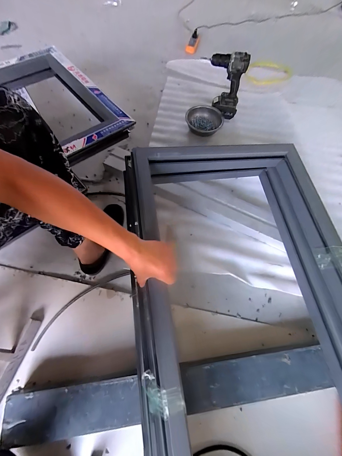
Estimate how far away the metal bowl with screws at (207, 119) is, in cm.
96.6
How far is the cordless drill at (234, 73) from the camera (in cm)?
90.4
